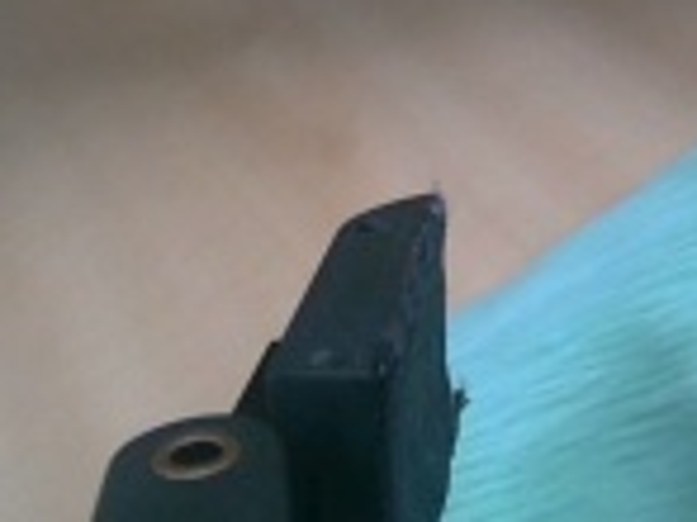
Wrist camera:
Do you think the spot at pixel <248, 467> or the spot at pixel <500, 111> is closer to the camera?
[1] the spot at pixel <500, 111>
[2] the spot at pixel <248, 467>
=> 2
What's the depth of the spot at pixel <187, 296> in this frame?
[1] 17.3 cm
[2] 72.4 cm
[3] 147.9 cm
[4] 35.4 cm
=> 1
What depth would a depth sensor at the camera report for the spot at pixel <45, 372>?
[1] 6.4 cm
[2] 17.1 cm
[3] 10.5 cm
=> 2
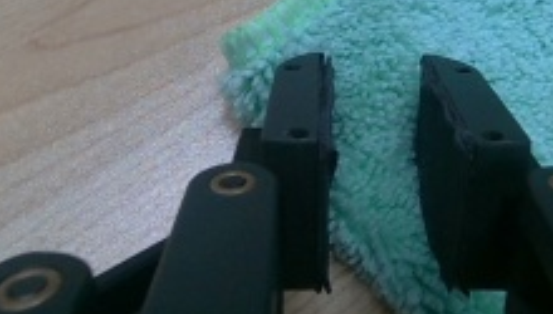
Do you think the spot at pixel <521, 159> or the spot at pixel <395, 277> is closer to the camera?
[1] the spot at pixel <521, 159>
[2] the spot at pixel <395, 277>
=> 1
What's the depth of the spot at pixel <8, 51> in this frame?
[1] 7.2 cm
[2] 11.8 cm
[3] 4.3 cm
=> 2
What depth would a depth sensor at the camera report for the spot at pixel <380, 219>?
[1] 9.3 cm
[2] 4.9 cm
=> 1
